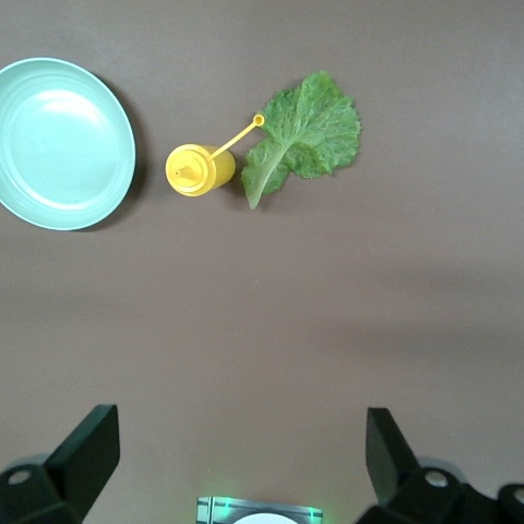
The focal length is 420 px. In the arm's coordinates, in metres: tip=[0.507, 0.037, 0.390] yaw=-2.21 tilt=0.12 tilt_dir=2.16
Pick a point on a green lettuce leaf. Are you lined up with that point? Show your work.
Green lettuce leaf: pixel (310, 138)
Spot straight below the gripper: (275, 239)
Offset right in the picture ≈ 0.043 m
Offset up in the picture ≈ 0.124 m
Picture right, in the arm's axes = (cos(yaw), sin(yaw)) = (cos(-2.21), sin(-2.21)) = (-0.597, -0.803)
Picture up, in the arm's axes = (-sin(yaw), cos(yaw)) = (0.803, -0.597)
Move = offset right × picture right + offset up × picture up = 0.043 × (-0.597, -0.803) + 0.124 × (0.803, -0.597) = (0.074, -0.109) m
Target = tip + move = (0.507, 0.037) + (0.074, -0.109) = (0.581, -0.072) m
Distance to move = √(0.074² + (-0.109)²) = 0.132 m
Lined up (within 0.02 m)? 0.132 ≥ 0.02, so no
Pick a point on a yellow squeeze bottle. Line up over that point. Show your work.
Yellow squeeze bottle: pixel (200, 168)
Spot straight below the gripper: (275, 239)
Offset right in the picture ≈ -0.061 m
Offset up in the picture ≈ 0.093 m
Picture right, in the arm's axes = (cos(yaw), sin(yaw)) = (cos(-2.21), sin(-2.21)) = (-0.597, -0.803)
Picture up, in the arm's axes = (-sin(yaw), cos(yaw)) = (0.803, -0.597)
Move = offset right × picture right + offset up × picture up = -0.061 × (-0.597, -0.803) + 0.093 × (0.803, -0.597) = (0.111, -0.007) m
Target = tip + move = (0.507, 0.037) + (0.111, -0.007) = (0.618, 0.030) m
Distance to move = √(0.111² + (-0.007)²) = 0.111 m
Already lined up (within 0.02 m)? 0.111 ≥ 0.02, so no
